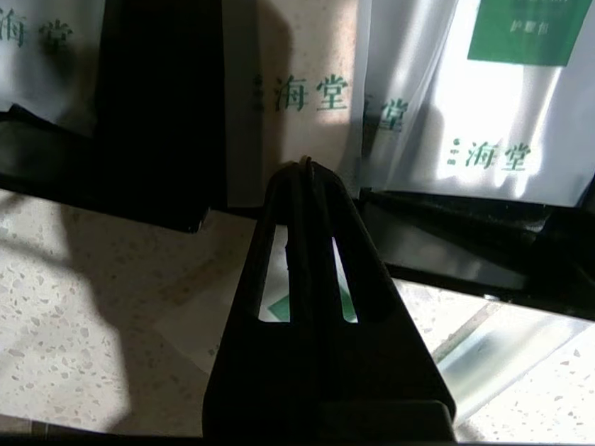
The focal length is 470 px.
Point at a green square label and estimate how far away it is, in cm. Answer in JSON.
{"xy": [534, 9], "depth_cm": 12.5}
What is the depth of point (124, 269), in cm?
18.9
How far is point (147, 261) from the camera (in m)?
0.187
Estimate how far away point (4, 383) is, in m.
0.220
